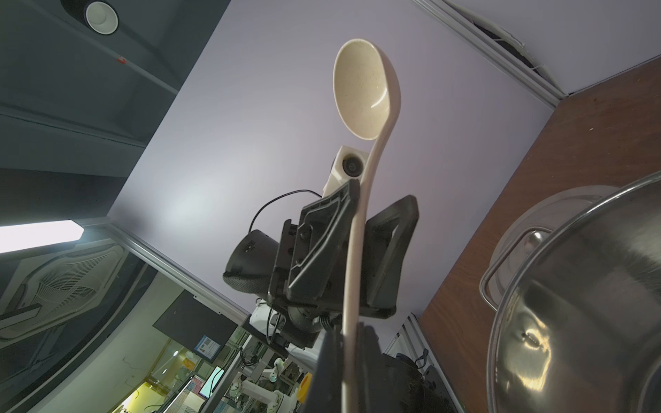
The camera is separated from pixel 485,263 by 22.3 in.
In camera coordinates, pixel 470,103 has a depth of 27.4 in.
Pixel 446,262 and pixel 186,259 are 31.1 in apart.
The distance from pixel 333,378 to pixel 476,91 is 33.5 in.
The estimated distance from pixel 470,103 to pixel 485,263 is 17.4 in.
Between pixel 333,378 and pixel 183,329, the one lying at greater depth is pixel 183,329.
